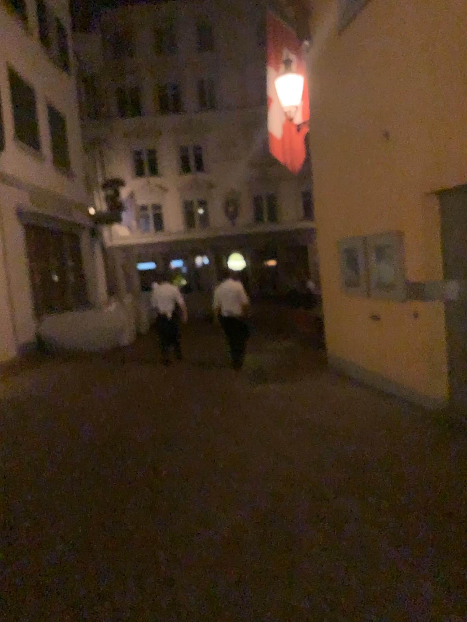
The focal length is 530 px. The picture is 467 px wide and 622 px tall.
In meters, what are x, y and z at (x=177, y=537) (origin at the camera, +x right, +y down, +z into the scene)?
(-0.32, 1.36, 3.08)

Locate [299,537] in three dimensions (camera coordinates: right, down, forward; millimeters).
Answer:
(375, 1310, 2969)

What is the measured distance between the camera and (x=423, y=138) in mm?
4602

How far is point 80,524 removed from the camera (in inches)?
131

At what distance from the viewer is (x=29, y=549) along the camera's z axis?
3098mm

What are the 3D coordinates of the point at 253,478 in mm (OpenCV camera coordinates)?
(150, 1280, 3869)

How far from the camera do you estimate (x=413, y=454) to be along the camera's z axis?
405 cm

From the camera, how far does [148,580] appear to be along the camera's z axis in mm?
2662

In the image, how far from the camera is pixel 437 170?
4477 mm

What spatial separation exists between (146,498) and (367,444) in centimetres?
188

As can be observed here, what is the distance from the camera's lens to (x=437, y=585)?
8.02 feet

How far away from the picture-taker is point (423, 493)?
3.37 m

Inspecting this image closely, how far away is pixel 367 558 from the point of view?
2.69 meters

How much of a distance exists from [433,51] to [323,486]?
357 cm
